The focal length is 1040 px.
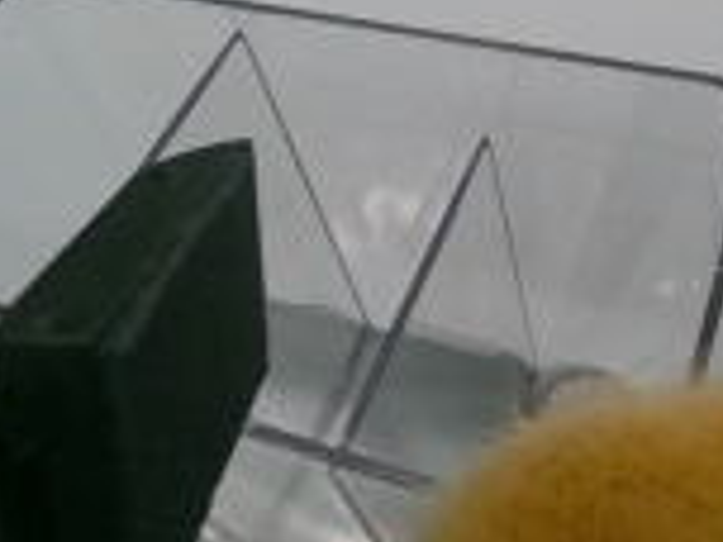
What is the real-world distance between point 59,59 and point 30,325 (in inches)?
5.13

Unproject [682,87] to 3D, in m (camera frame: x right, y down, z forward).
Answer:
(0.045, -0.025, 0.138)

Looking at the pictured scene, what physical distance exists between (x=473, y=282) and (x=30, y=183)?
0.08 m

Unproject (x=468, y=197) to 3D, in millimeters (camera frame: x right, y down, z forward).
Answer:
(18, -12, 166)

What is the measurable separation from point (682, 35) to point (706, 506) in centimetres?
24.6

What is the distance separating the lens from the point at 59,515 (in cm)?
7.4

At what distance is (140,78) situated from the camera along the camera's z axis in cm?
19.3

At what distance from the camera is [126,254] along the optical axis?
80 mm

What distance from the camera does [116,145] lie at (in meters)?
0.21

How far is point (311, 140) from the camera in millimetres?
189

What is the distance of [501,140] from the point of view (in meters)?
0.17

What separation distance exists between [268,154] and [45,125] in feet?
0.13

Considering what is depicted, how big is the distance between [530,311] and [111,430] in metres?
0.15

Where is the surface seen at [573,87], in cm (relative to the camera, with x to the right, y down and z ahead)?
(3.2, -2.7, 14.9)

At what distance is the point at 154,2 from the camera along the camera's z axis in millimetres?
175

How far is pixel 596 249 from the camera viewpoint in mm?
182

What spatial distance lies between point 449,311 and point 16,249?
0.257ft

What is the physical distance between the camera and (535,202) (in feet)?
0.58
